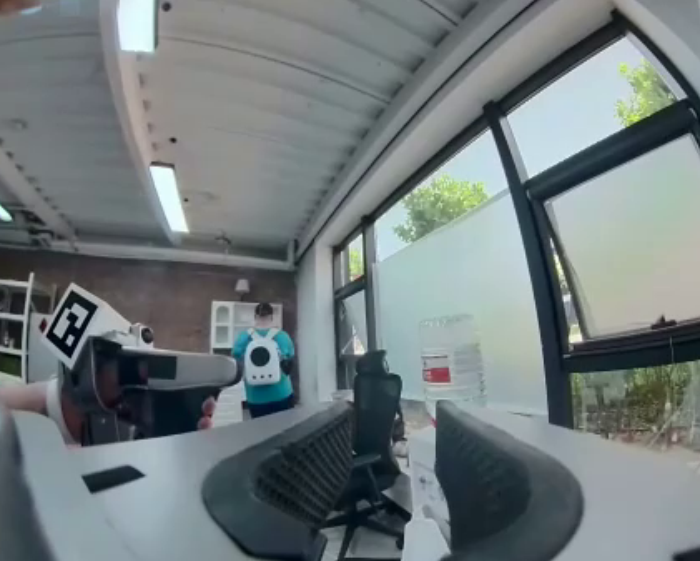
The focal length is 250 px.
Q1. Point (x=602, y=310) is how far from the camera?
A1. approx. 0.86 meters

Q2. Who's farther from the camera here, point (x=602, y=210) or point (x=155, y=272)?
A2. point (x=155, y=272)

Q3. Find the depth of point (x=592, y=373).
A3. approx. 0.81 meters

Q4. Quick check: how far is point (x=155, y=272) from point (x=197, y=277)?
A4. approx. 0.73 meters

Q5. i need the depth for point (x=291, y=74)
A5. approx. 1.52 meters

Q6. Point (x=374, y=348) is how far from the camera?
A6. approx. 2.67 meters

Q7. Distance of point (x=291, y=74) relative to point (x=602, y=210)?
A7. approx. 2.15 meters

